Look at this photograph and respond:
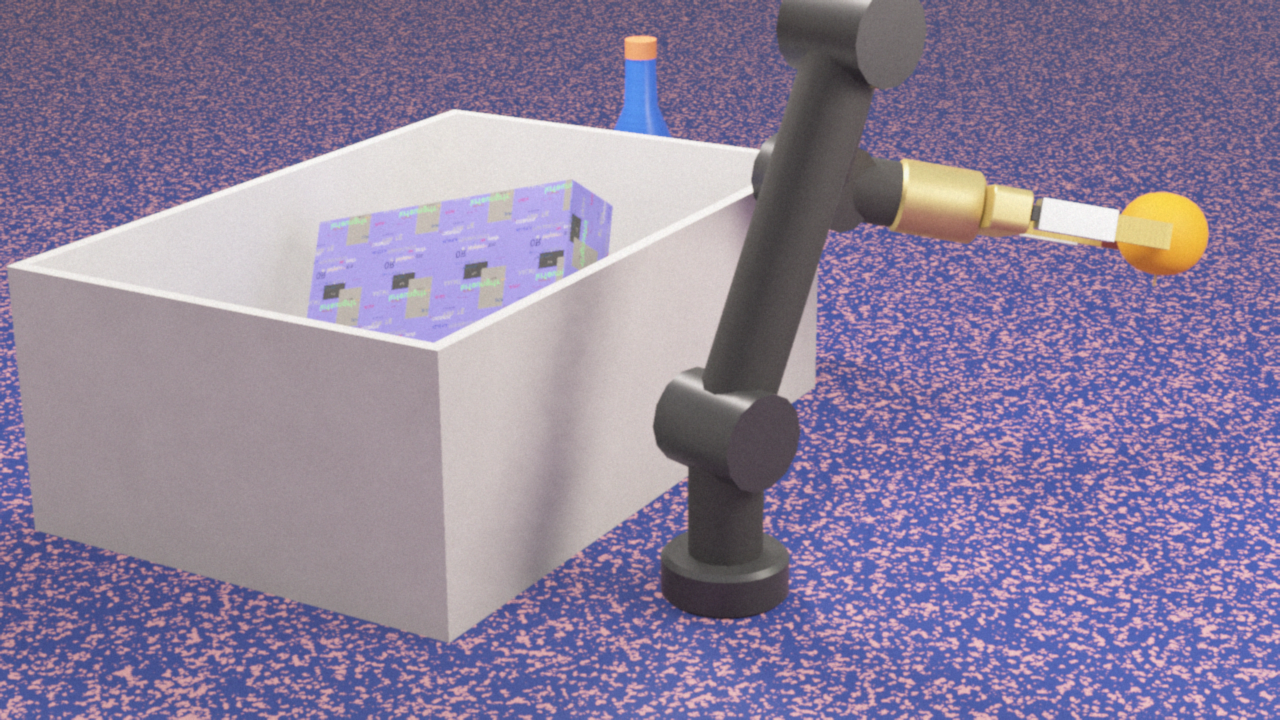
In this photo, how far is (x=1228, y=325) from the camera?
2.190m

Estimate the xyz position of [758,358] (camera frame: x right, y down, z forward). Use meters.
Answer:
(0.084, -0.001, 1.538)

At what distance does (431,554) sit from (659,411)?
0.194 meters

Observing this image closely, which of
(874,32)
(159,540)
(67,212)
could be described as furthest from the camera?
(67,212)

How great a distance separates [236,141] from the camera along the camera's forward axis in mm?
2943

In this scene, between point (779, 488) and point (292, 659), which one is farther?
point (779, 488)

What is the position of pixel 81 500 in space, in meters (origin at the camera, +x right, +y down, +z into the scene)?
(-0.436, 0.110, 1.689)

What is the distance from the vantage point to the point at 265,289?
6.278 ft

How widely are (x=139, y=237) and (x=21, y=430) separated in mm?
277

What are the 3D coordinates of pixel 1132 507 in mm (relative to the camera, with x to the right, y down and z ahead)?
(400, 120, 1759)

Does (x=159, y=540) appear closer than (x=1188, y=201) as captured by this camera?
Yes

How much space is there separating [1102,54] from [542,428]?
6.881 feet

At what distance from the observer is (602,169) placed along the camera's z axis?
2.062 m

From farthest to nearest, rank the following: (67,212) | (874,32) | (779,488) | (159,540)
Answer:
(67,212) > (779,488) > (159,540) > (874,32)

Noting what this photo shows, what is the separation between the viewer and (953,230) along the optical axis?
5.973 feet

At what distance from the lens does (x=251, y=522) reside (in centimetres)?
160.3

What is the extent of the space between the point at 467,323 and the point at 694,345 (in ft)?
0.619

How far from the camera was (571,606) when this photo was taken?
1.593 metres

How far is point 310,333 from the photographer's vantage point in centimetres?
151.8

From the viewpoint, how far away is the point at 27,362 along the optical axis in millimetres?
1674

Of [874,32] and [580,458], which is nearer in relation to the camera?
[874,32]

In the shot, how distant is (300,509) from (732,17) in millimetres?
2348

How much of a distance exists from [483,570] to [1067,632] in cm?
42.1
